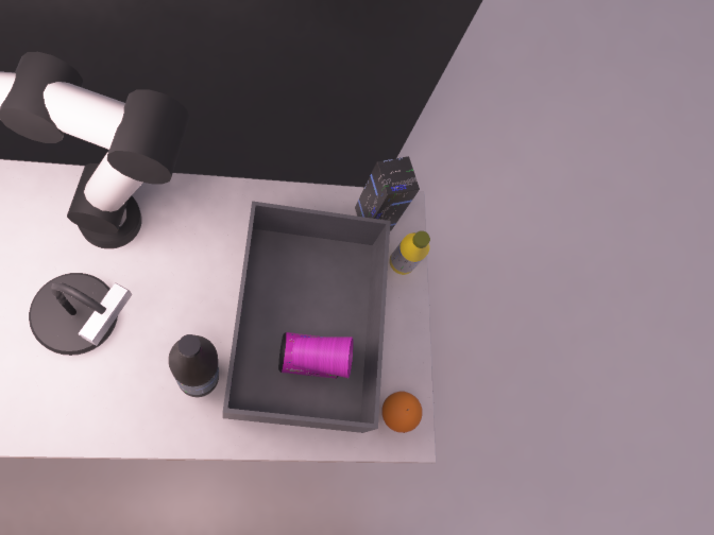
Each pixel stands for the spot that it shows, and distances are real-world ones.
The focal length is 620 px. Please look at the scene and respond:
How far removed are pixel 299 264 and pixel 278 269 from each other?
0.136 feet

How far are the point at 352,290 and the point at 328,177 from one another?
1.951 ft

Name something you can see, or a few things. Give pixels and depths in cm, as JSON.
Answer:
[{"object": "cup", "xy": [324, 355], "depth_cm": 104.5}, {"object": "bottle", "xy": [410, 253], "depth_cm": 117.9}, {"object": "box", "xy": [388, 190], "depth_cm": 109.8}]

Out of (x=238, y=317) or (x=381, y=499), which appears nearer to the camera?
(x=238, y=317)

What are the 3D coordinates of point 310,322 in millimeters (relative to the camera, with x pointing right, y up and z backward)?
(-90, -106, -1204)

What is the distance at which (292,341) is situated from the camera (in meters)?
1.113

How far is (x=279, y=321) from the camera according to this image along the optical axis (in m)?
1.192

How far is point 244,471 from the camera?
1.728 metres

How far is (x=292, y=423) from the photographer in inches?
42.72

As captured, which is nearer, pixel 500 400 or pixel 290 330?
pixel 290 330

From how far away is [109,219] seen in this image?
1.056 m

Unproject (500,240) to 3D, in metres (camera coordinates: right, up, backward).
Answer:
(0.481, 0.090, -2.117)

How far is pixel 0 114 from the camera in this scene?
2.808 feet

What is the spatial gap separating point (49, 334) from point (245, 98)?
648 mm

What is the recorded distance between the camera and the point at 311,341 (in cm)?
106.3

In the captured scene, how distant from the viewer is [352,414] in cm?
116.5

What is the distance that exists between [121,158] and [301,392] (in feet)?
1.805
